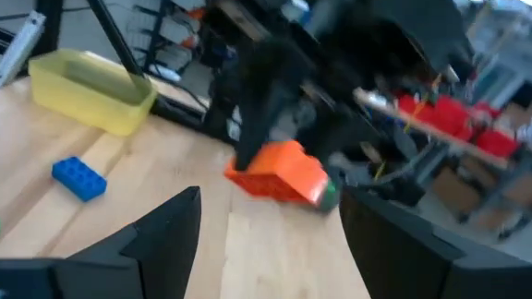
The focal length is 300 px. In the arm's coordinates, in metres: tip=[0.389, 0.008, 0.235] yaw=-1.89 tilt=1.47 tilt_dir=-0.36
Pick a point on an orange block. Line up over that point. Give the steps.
Orange block: at (285, 176)
Where the gripper would land: below the picture
Offset right in the picture ~ 0.017 m
Offset up in the picture ~ 0.039 m
Picture right, in the arm's axes = (cos(yaw), sin(yaw)) = (cos(-1.89), sin(-1.89)) = (-0.314, -0.949)
Picture up, in the arm's axes = (-sin(yaw), cos(yaw)) = (0.949, -0.314)
Move = offset right * picture right + offset up * picture up = 0.017 * (-0.314, -0.949) + 0.039 * (0.949, -0.314) = (0.032, -0.028) m
New position = tip + move = (0.389, 0.008) + (0.032, -0.028) = (0.421, -0.020) m
Distance to move = sqrt(0.032**2 + (-0.028)**2) = 0.043 m
Already lined up (within 0.02 m)? 0.043 >= 0.02, so no
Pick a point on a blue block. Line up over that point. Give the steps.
Blue block: at (74, 173)
Where the gripper would land: below the picture
Offset right in the picture ~ -0.149 m
Offset up in the picture ~ 0.226 m
Picture right, in the arm's axes = (cos(yaw), sin(yaw)) = (cos(-1.89), sin(-1.89)) = (-0.314, -0.949)
Picture up, in the arm's axes = (-sin(yaw), cos(yaw)) = (0.949, -0.314)
Move = offset right * picture right + offset up * picture up = -0.149 * (-0.314, -0.949) + 0.226 * (0.949, -0.314) = (0.261, 0.070) m
New position = tip + move = (0.389, 0.008) + (0.261, 0.070) = (0.650, 0.078) m
Distance to move = sqrt(0.261**2 + 0.070**2) = 0.270 m
Already lined up (within 0.02 m)? 0.270 >= 0.02, so no
